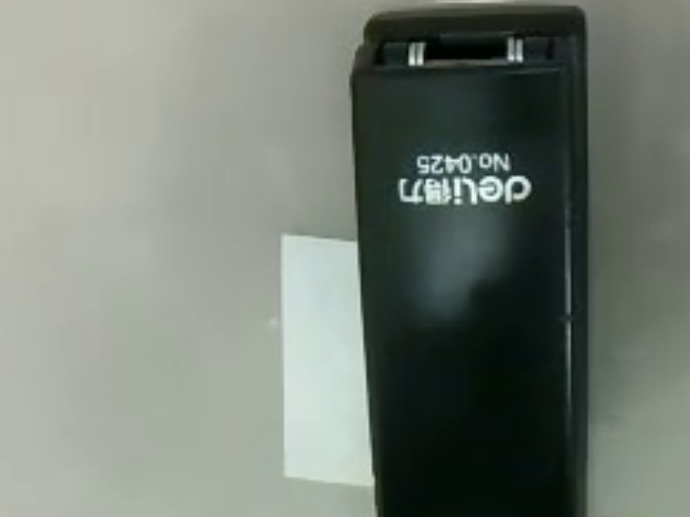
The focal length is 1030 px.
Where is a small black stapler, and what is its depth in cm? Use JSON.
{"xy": [469, 421], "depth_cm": 12.7}
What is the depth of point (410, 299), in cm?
12.5
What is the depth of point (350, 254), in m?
0.171
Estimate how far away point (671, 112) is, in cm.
15.7
